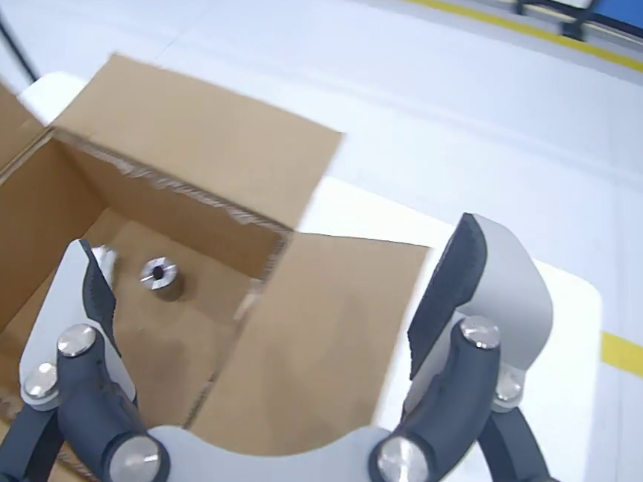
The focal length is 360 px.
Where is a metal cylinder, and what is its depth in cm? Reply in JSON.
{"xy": [162, 277], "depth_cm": 41.9}
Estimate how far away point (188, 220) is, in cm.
40.9
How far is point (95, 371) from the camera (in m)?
0.072
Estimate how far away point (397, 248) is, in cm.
26.3
